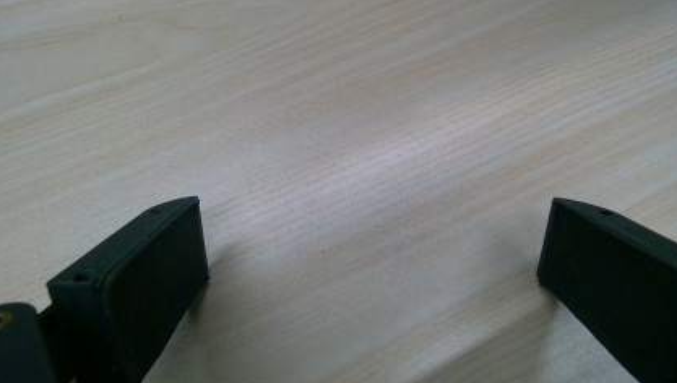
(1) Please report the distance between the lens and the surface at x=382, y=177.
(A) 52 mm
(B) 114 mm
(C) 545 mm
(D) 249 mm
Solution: B
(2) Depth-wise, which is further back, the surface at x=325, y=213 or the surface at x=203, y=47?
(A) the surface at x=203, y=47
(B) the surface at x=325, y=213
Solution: A
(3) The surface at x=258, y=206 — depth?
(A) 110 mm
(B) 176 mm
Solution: A
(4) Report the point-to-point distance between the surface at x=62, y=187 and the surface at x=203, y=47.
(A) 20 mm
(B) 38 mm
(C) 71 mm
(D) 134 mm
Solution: C
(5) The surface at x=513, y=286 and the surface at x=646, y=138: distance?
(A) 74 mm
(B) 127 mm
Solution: A
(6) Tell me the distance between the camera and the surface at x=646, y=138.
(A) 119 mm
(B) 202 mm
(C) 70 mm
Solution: A
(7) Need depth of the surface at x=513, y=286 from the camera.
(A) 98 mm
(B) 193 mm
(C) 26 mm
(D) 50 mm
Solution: A
